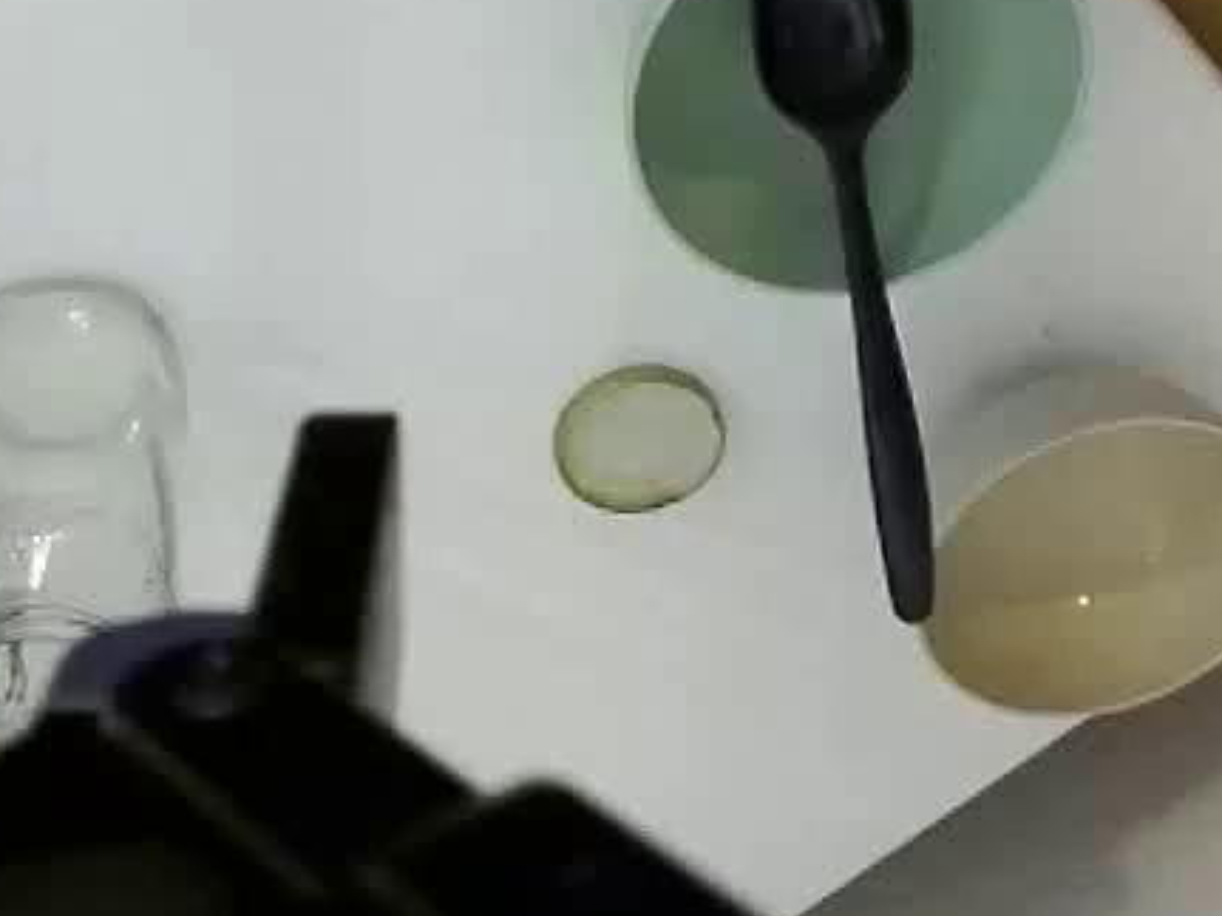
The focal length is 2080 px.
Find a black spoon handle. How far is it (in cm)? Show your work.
Pixel: (891, 426)
Endpoints: (856, 141), (917, 625)
Size in pixels = sqrt((917 - 856)^2 + (625 - 141)^2) = 488 px
Actual size ≈ 16.1 cm
Depth = focal length * actual size / size in pixels = 2080 * 16.1 / 488 = 68.6 cm
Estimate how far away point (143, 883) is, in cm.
11.2
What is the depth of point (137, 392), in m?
0.73
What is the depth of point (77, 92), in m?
0.70
